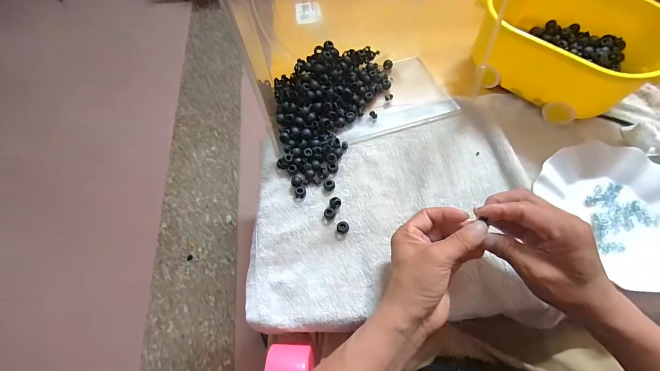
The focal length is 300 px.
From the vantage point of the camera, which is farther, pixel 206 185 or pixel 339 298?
pixel 206 185

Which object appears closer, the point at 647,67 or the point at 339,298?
the point at 339,298

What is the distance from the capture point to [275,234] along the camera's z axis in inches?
15.43

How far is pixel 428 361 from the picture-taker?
1.224ft

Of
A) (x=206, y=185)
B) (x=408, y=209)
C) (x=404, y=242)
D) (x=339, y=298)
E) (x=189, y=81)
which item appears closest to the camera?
(x=404, y=242)

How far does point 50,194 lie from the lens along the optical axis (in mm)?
924

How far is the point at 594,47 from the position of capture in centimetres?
43.3

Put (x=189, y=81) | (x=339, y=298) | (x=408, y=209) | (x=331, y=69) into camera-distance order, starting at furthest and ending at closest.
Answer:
1. (x=189, y=81)
2. (x=331, y=69)
3. (x=408, y=209)
4. (x=339, y=298)

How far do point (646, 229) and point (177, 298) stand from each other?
979 millimetres

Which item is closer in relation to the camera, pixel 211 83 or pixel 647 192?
pixel 647 192

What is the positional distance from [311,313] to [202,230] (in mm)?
685

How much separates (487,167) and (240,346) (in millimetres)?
729

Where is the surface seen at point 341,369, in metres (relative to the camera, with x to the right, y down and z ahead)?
(0.010, 0.167, 0.275)

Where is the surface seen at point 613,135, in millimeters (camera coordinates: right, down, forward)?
(402, -70, 429)

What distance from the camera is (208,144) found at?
3.545 ft

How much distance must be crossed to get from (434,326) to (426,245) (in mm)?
77

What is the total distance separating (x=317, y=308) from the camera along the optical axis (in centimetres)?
35.4

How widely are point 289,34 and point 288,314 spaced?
0.502 metres

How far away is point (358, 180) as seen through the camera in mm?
422

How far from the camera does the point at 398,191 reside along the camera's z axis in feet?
1.350

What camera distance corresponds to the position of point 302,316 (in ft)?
1.149

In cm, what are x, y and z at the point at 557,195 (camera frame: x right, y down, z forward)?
(29.1, 1.2, 38.7)

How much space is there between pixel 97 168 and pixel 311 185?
1170 mm
